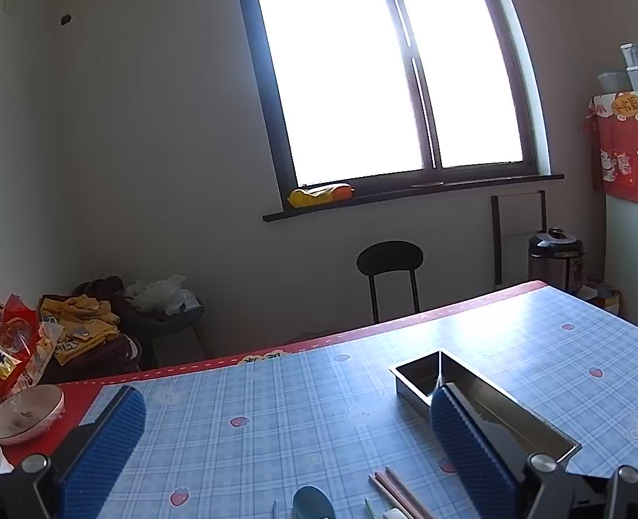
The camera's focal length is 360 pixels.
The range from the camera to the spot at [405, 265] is 50.7 inches.
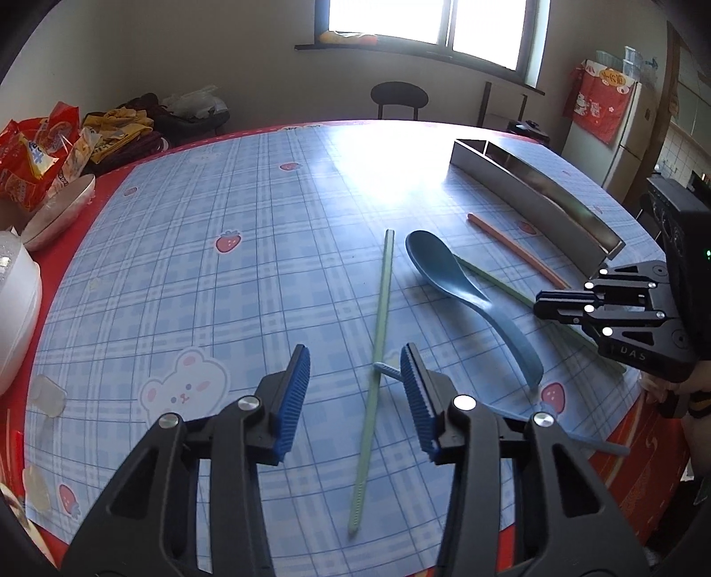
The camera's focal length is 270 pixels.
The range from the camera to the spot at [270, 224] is 9.7 inches.
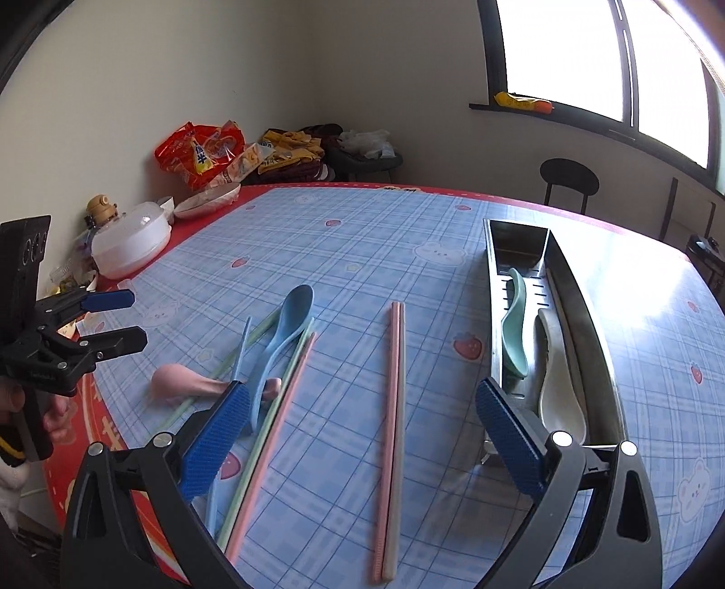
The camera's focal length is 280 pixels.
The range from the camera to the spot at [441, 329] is 9.3 inches.
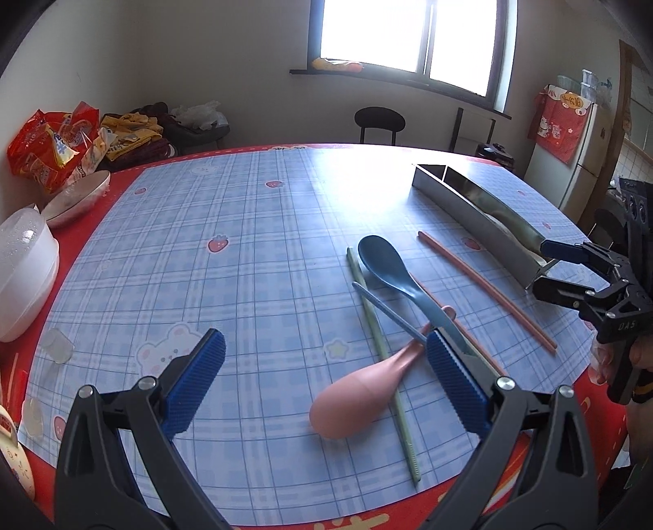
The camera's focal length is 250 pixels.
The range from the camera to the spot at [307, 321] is 8.0 inches.
